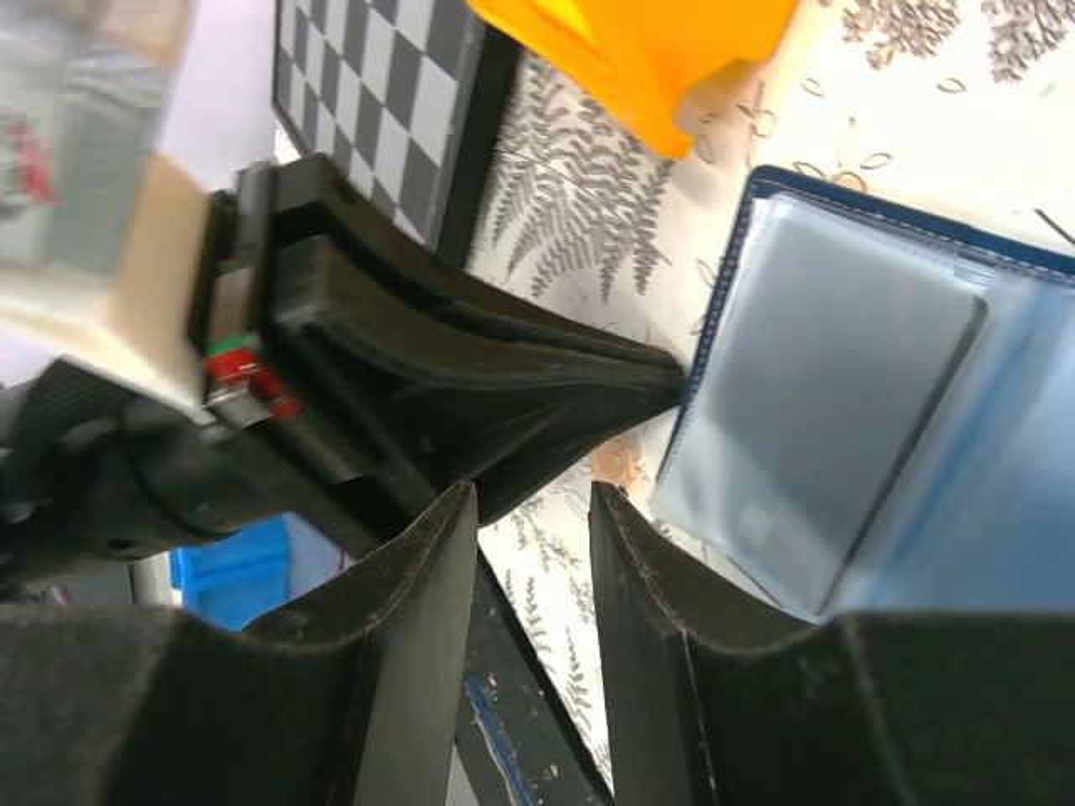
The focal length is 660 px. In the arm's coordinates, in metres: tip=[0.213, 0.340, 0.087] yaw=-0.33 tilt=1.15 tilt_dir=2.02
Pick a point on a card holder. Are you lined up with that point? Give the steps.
Card holder: at (882, 348)
Where the gripper would land, going straight down: (724, 462)
Gap right in the image ≈ 0.043 m
Gap up in the image ≈ 0.034 m
Image right, in the arm's axes = (cos(yaw), sin(yaw)) = (cos(-0.33), sin(-0.33)) = (0.946, -0.324)
Image up, in the arm's axes = (-sin(yaw), cos(yaw)) = (0.324, 0.946)
Move = gap right × image right + gap up × image up = 0.043 × (0.946, -0.324) + 0.034 × (0.324, 0.946) = (0.052, 0.018) m
Goal = tip + move = (0.213, 0.340) + (0.052, 0.018) = (0.265, 0.358) m
Distance to move = √(0.052² + 0.018²) = 0.055 m
Lined up (within 0.02 m)? 0.055 ≥ 0.02, so no
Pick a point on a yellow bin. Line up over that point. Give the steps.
Yellow bin: at (635, 54)
Where the gripper would land, going straight down: (724, 462)
Gap right in the image ≈ 0.012 m (as if seen from straight overhead; perspective puts the point's pixel left of the landing spot)
Gap up in the image ≈ 0.094 m
Image right, in the arm's axes = (cos(yaw), sin(yaw)) = (cos(-0.33), sin(-0.33)) = (0.946, -0.324)
Image up, in the arm's axes = (-sin(yaw), cos(yaw)) = (0.324, 0.946)
Move = gap right × image right + gap up × image up = 0.012 × (0.946, -0.324) + 0.094 × (0.324, 0.946) = (0.042, 0.085) m
Goal = tip + move = (0.213, 0.340) + (0.042, 0.085) = (0.255, 0.425) m
Distance to move = √(0.042² + 0.085²) = 0.095 m
Lined up already (within 0.02 m)? 0.095 ≥ 0.02, so no
